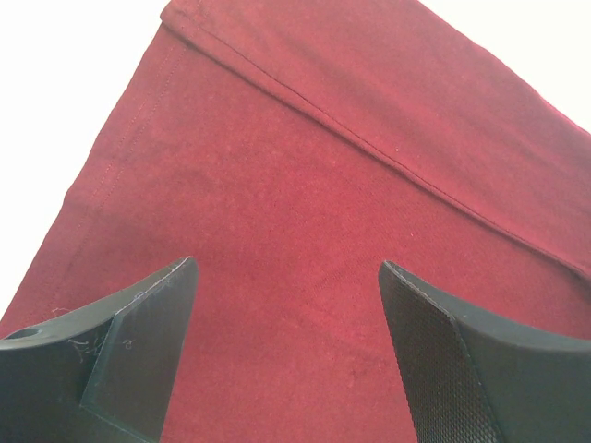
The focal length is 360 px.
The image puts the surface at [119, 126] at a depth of 22.4cm.
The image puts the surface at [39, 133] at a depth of 21.5cm.
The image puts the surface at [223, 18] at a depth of 23.1cm.
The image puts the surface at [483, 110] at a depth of 27.6cm.
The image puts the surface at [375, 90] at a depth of 25.7cm.
